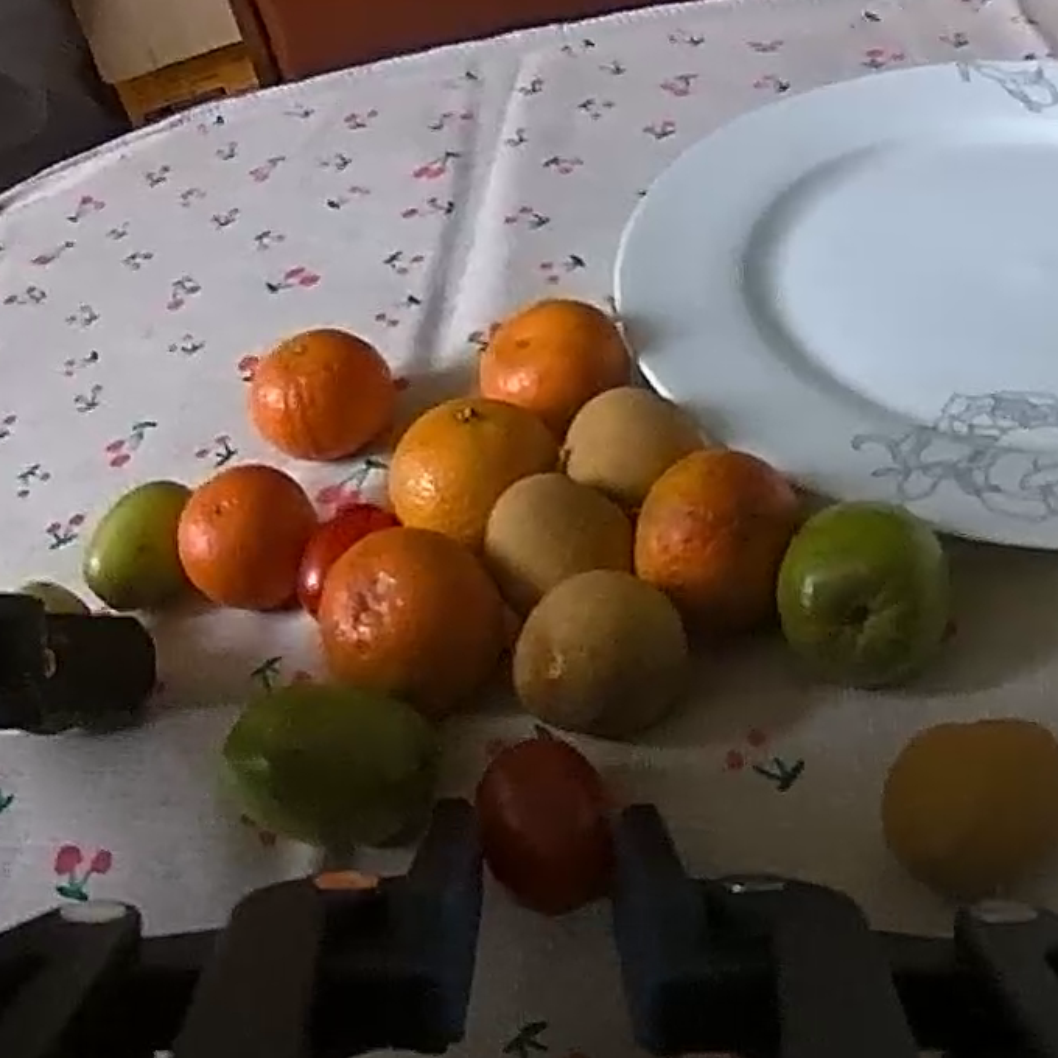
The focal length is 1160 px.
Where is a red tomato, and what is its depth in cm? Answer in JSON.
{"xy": [542, 800], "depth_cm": 15.7}
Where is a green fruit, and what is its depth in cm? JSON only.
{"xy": [325, 764], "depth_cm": 17.8}
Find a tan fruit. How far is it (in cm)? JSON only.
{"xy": [551, 526], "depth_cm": 20.1}
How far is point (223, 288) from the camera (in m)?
0.345
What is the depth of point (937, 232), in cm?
27.2
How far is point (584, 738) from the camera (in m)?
0.192
